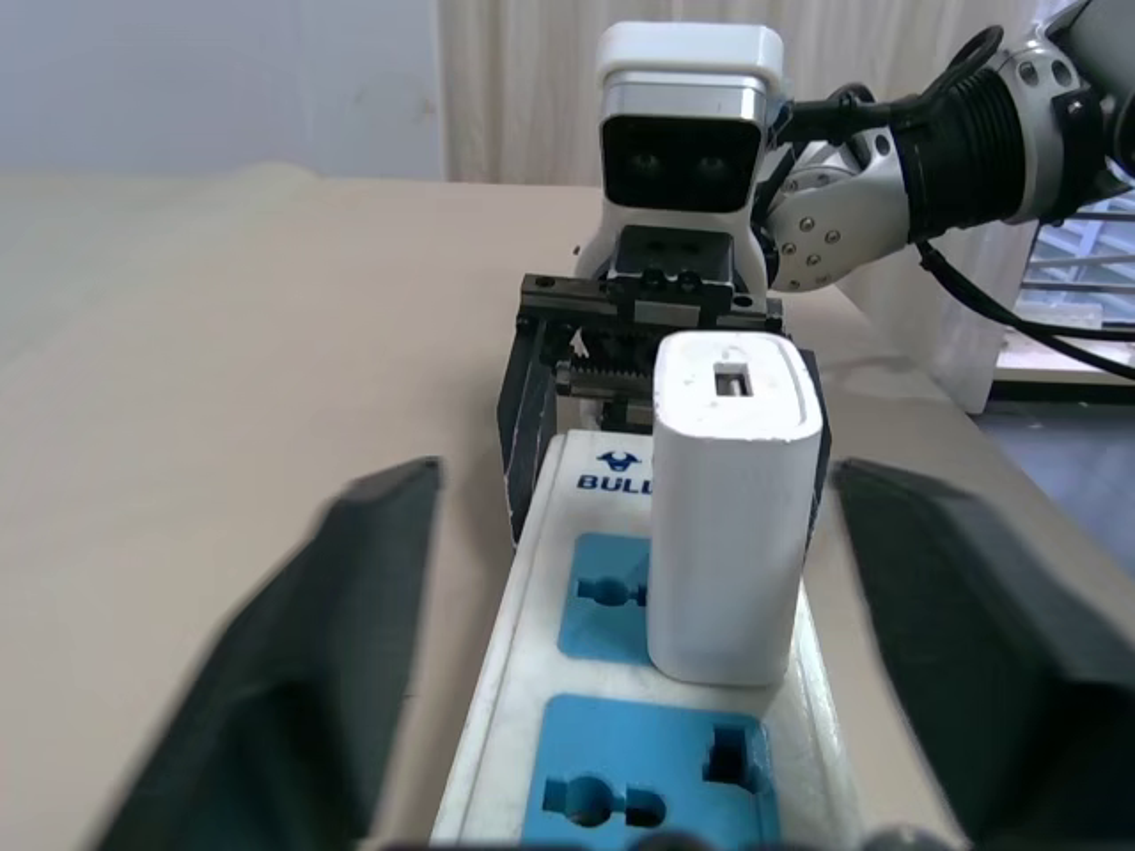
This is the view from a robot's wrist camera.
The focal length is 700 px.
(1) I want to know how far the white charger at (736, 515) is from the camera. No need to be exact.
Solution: 0.10 meters
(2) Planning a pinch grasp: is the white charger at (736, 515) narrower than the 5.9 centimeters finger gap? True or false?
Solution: True
